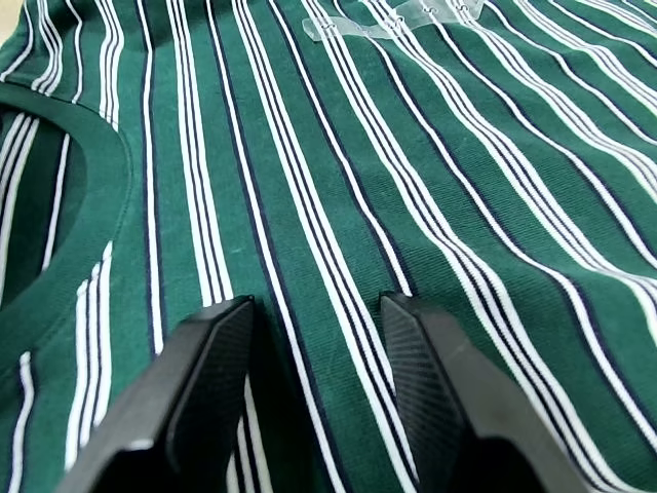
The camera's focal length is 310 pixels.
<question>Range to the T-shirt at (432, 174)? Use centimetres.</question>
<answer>Approx. 12.7 centimetres</answer>
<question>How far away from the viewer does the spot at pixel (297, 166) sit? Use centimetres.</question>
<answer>Approx. 12.9 centimetres</answer>
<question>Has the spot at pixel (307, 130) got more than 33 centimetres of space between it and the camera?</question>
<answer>Nope</answer>
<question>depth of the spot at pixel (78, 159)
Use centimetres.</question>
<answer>Approx. 13.2 centimetres</answer>
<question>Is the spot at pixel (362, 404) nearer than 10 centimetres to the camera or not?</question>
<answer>Yep</answer>
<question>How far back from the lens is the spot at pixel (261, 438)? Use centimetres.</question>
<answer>Approx. 8.5 centimetres</answer>
